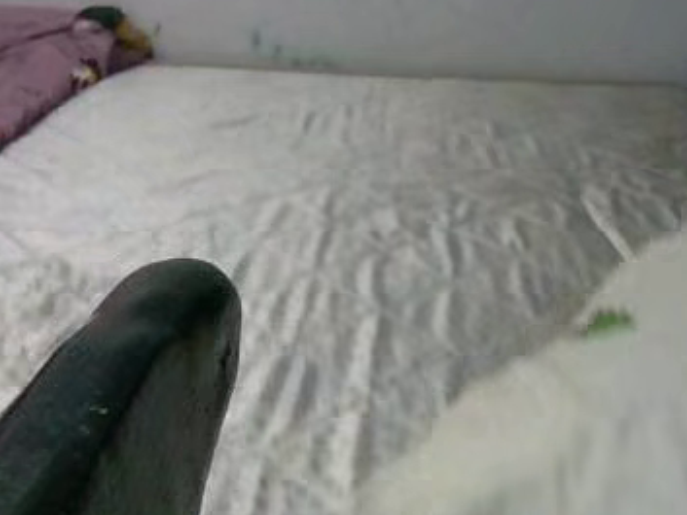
Prompt: Along the camera's optical axis, how much farther is the surface at (x=421, y=377) than the surface at (x=18, y=426)? Reply in plain English.
Response: Roughly 0.567 m.

Prompt: Report the depth value at the surface at (x=503, y=170). Reply in plain English.
Response: 1.037 m or so.

Prompt: More than 0.03 m between the camera and the surface at (x=18, y=444)?
Response: yes

Prompt: How far from the camera would you say the surface at (x=108, y=389) is? Reply in plain English.
Response: Depth: 0.072 m.

Prompt: Estimate how far from the lens the surface at (x=468, y=142) is. Reply in plain English.
Response: About 1.138 m from the camera.

Prompt: What is the depth value of the surface at (x=433, y=337)? Reply in plain English.
Response: It's 0.689 m away.

